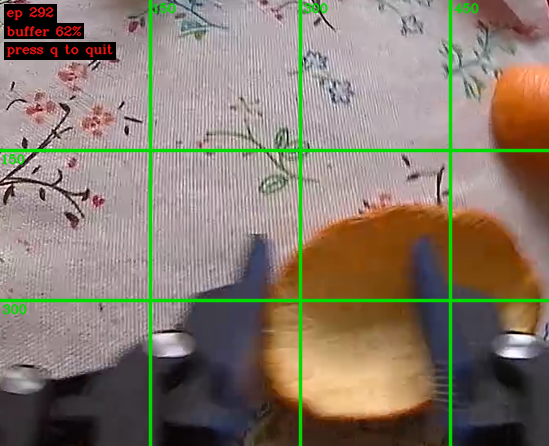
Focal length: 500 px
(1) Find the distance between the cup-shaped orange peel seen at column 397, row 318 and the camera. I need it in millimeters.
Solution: 115 millimeters
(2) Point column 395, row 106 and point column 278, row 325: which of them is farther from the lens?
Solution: point column 395, row 106
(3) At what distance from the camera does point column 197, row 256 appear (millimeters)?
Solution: 132 millimeters
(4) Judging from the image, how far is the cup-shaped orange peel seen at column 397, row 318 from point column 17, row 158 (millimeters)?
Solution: 112 millimeters
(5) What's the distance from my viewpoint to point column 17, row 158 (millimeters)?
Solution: 133 millimeters
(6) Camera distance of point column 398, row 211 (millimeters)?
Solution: 121 millimeters
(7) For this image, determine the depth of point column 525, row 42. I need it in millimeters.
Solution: 181 millimeters
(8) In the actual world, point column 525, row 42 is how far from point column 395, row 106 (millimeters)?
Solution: 77 millimeters
